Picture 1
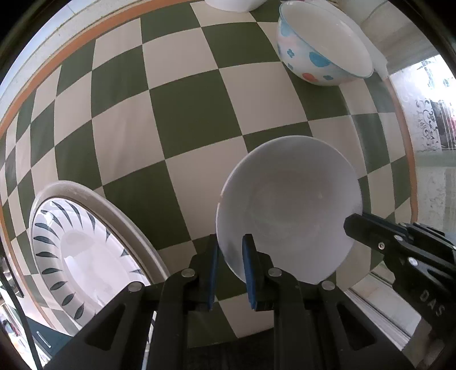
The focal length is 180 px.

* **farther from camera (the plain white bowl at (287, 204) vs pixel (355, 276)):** pixel (355, 276)
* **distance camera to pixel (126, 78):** 14.8 centimeters
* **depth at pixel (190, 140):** 16.5 centimeters
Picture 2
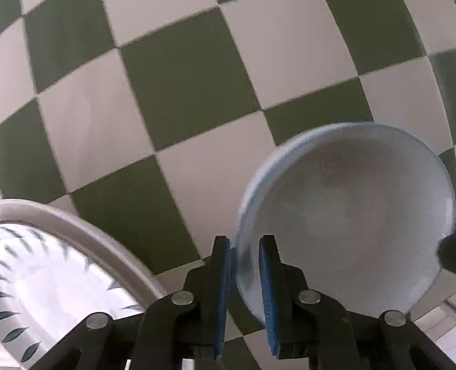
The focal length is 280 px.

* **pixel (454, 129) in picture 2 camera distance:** 18.0 centimeters
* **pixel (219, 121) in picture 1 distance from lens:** 16.6 centimeters
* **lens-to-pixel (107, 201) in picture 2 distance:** 18.7 centimeters
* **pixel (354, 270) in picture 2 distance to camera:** 14.7 centimeters
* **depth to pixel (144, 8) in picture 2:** 16.2 centimeters
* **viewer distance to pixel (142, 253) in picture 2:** 19.4 centimeters
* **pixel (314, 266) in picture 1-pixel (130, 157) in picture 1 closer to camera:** pixel (314, 266) in picture 1
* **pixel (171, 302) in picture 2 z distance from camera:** 7.9 centimeters
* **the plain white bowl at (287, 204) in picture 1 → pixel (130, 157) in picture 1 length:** 16.2 centimeters
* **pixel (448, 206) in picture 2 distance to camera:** 11.0 centimeters
